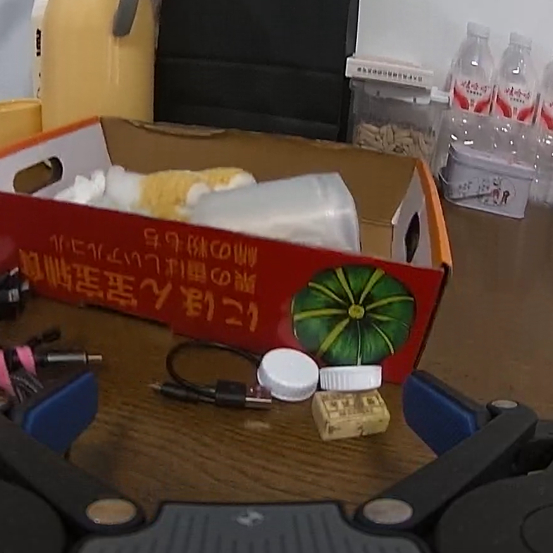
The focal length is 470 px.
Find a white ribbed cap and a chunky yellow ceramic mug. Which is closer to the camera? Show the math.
White ribbed cap: pixel (340, 378), depth ≈ 20.8 cm
Chunky yellow ceramic mug: pixel (9, 121), depth ≈ 49.2 cm
Compare the depths: 20.8 < 49.2
Closer to the camera: white ribbed cap
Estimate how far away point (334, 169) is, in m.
0.414
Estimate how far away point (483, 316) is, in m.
0.297
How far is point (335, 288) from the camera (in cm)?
21.4
